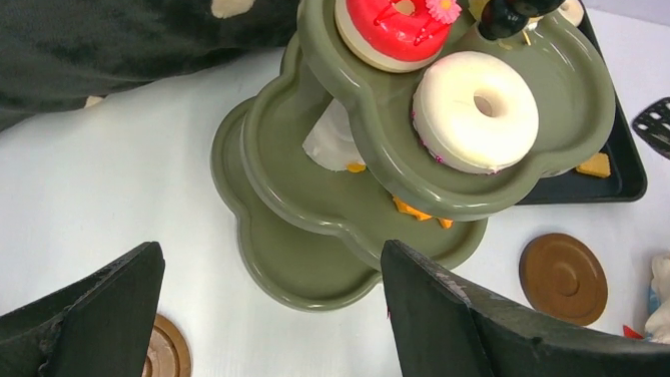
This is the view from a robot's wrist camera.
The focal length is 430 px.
Quick check: width of the white donut at (475, 112)?
(a) 1.4 inches
(b) 2.6 inches
(c) 0.4 inches
(d) 0.7 inches
(b)
How far is the red donut at (399, 10) away from the white donut at (475, 112)?
(a) 1.6 inches
(b) 5.5 inches
(c) 10.1 inches
(d) 3.0 inches
(d)
